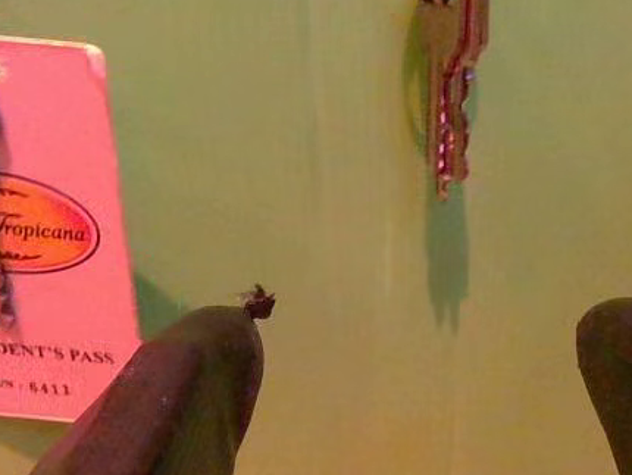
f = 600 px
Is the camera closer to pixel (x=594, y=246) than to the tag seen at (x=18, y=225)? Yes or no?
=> No.
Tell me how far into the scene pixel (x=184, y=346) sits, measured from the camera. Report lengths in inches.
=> Approx. 3.1 in.
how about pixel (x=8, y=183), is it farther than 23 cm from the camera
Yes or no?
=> No.
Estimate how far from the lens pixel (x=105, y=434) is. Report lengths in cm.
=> Approx. 6.4 cm.
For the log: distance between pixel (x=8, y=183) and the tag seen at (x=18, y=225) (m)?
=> Approx. 0.008 m.
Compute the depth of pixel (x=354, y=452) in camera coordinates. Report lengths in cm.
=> Approx. 19.4 cm.
